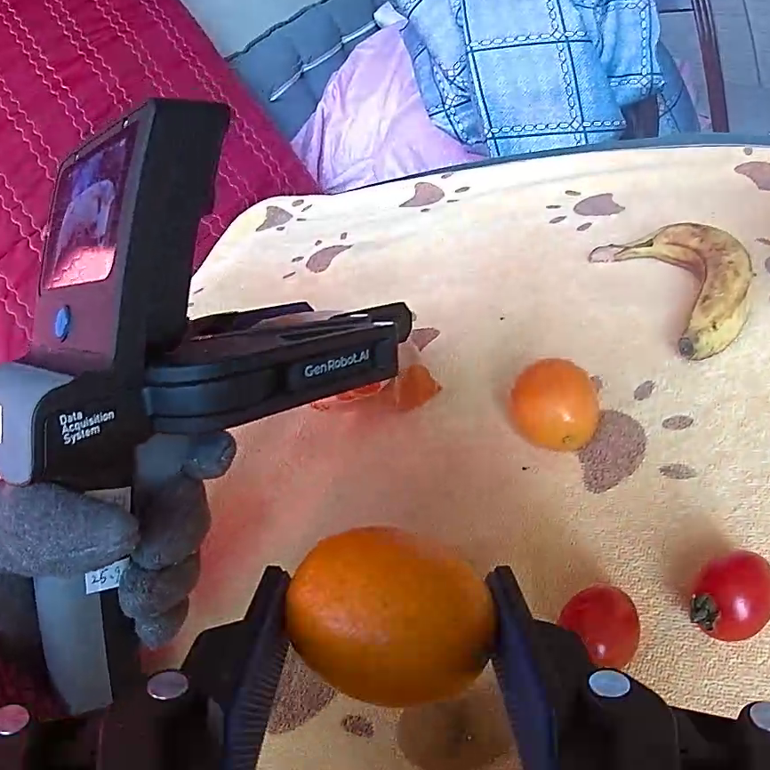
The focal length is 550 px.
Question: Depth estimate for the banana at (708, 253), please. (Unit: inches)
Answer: It's roughly 9.8in from the lens.

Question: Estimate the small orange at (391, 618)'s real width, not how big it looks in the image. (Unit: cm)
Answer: About 4.3cm across.

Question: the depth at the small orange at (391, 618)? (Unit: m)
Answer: Depth: 0.102m.

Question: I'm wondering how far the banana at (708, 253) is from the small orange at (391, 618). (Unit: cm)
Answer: ~26.7cm

